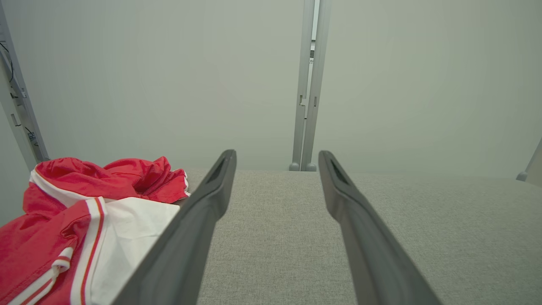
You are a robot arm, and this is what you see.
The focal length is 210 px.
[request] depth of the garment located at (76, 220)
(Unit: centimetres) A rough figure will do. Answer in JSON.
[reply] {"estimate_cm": 19}
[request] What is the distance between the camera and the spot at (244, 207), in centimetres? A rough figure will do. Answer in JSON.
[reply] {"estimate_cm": 35}
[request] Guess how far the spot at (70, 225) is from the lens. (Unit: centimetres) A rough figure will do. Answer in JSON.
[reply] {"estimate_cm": 19}
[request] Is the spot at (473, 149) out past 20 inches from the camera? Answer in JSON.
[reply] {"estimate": true}
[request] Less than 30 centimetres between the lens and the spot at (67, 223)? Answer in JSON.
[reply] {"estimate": true}
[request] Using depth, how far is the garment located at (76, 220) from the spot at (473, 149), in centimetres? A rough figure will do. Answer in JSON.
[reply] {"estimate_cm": 117}
